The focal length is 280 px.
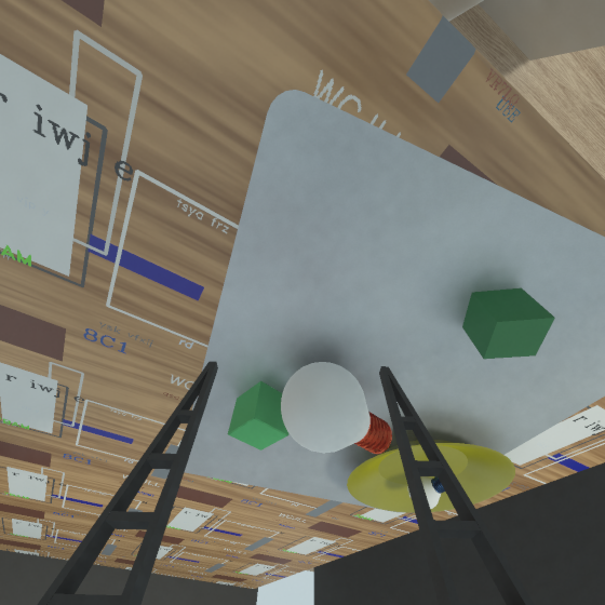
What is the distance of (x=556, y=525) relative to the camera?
437mm

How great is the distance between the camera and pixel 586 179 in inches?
5.16

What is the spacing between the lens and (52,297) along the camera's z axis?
18.1cm

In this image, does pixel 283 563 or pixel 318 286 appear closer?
pixel 318 286

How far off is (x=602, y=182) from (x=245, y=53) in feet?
0.565

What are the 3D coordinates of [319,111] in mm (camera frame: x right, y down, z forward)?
(7, -81, 117)

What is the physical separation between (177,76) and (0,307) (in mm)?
197

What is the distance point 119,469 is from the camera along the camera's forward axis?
330mm

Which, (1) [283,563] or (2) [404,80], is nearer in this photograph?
(2) [404,80]

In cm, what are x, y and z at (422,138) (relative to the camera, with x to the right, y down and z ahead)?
(5.4, -7.3, 12.3)

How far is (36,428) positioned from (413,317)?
37.6 cm

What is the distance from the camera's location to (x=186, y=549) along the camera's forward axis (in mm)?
524

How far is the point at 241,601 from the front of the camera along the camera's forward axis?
0.699 m

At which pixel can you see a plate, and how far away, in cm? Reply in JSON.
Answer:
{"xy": [466, 464], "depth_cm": 28.6}

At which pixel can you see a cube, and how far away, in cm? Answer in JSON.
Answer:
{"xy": [258, 417], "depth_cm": 19.9}

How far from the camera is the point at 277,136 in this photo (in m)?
0.123

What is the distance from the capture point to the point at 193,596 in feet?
2.170

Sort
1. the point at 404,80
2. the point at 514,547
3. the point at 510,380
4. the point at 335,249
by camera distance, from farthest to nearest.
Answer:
the point at 514,547
the point at 510,380
the point at 335,249
the point at 404,80

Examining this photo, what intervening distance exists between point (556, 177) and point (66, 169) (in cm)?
23.7

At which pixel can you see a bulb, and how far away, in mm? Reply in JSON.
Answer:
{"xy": [331, 411], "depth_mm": 163}
